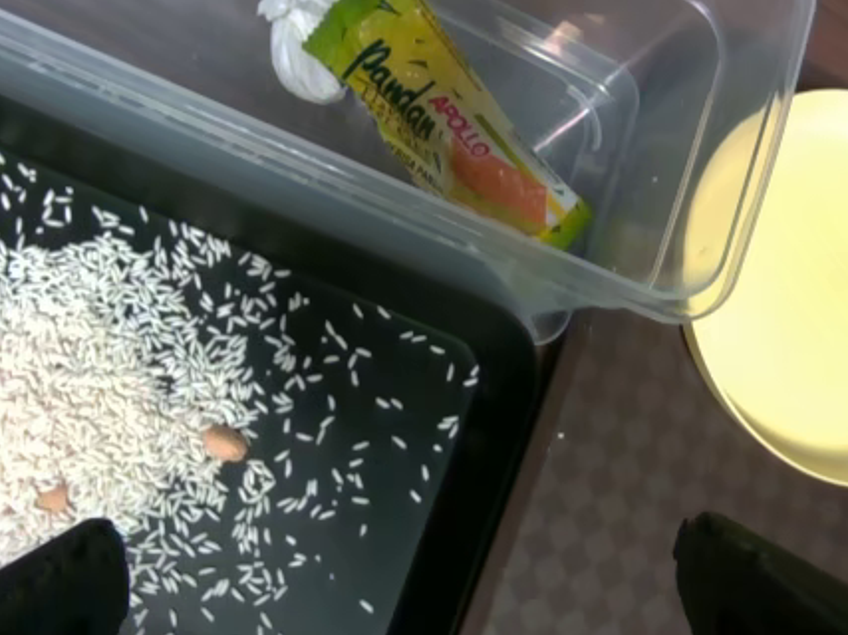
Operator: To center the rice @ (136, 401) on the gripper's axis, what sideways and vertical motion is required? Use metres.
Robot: 0.100m left, then 0.065m down
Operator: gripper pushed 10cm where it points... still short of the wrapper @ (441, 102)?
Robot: Yep
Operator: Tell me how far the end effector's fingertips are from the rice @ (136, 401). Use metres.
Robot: Approx. 0.182m
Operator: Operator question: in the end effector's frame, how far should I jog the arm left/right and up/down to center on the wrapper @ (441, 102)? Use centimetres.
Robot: 1.8cm right, then 3.9cm up
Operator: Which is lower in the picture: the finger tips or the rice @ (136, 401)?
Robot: The finger tips
